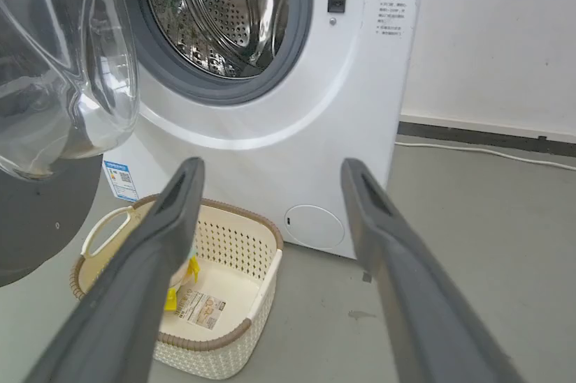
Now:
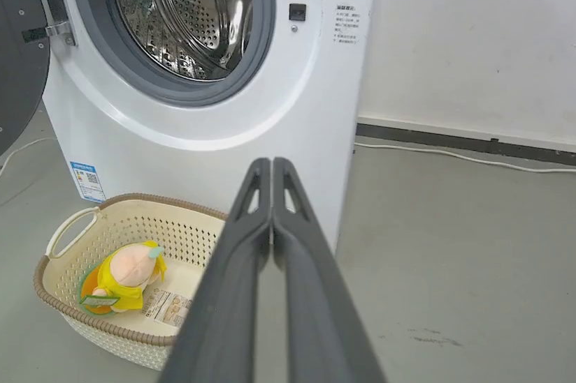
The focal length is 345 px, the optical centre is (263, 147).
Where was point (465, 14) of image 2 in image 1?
[510, 4]
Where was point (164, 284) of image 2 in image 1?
[197, 285]
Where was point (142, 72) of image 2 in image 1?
[175, 70]
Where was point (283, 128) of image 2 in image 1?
[321, 126]
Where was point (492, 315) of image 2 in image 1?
[545, 326]
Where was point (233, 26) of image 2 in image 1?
[263, 23]
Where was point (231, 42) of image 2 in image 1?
[261, 40]
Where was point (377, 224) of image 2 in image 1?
[416, 226]
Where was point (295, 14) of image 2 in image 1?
[334, 5]
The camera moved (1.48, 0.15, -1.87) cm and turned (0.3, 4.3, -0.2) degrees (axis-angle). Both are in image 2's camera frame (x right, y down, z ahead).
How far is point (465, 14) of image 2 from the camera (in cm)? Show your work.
In image 1: (510, 4)
Lens distortion: small
Corrected for the turn = (510, 4) rotated by (-0.3, -4.3, 0.2) degrees = (473, 14)
Shift in x = 473 − 465 = 8 px, too small to triangulate
Depth by eye ≈ 84.3 cm
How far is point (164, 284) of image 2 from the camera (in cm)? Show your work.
In image 1: (197, 285)
Lens distortion: small
Corrected for the turn = (197, 285) rotated by (-0.3, -4.3, 0.2) degrees = (169, 289)
Shift in x = 169 − 164 = 5 px, too small to triangulate
Depth by eye ≈ 64.2 cm
